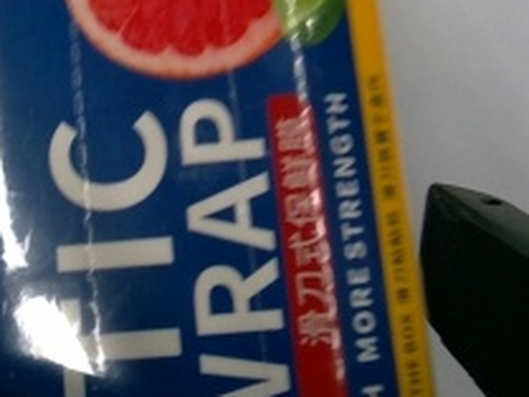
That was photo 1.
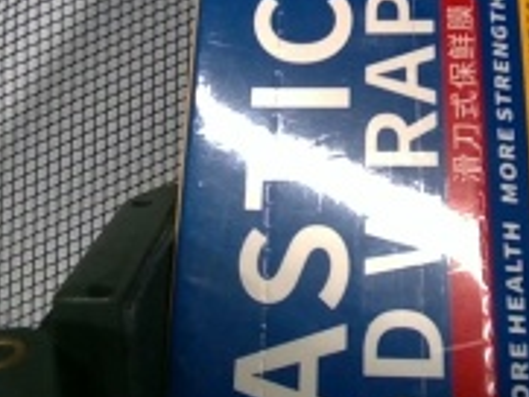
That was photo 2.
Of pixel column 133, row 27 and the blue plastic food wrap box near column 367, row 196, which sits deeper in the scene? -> Pixel column 133, row 27 lies farther out.
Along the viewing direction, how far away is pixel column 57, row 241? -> I'd say 19.4cm.
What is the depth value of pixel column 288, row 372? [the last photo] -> 8.2cm from the camera.
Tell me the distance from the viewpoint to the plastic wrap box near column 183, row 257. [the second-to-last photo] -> It's 6.6cm away.
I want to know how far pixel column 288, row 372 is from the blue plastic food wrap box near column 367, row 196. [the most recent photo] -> Estimated: 2.6cm.
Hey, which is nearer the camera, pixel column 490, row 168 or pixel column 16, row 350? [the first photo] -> That's pixel column 16, row 350.
